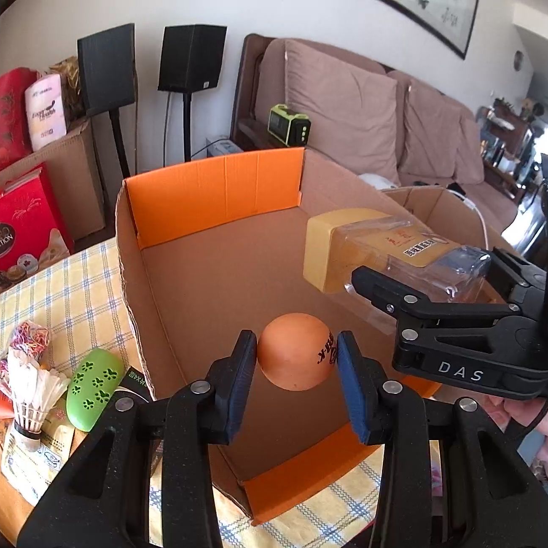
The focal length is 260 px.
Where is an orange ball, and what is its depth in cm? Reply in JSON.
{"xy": [296, 357], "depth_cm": 10.6}
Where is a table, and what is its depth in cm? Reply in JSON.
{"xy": [87, 270], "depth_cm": 23.9}
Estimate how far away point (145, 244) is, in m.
0.27
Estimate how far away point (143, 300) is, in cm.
17.1
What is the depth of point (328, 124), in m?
0.73
